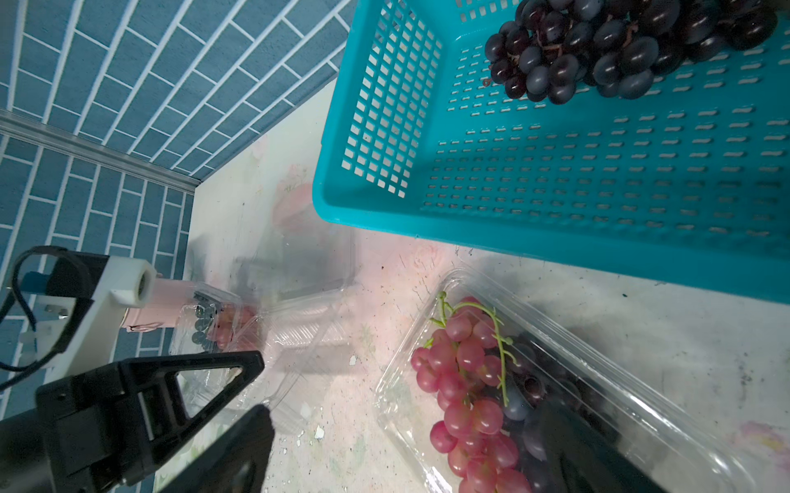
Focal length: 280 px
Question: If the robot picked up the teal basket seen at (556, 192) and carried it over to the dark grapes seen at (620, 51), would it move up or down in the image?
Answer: Up

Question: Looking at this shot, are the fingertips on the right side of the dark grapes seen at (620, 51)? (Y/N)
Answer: N

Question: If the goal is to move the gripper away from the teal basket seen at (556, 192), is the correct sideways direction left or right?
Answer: Left

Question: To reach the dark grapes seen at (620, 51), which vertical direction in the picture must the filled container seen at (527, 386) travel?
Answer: Up

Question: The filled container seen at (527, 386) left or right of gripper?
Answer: Right

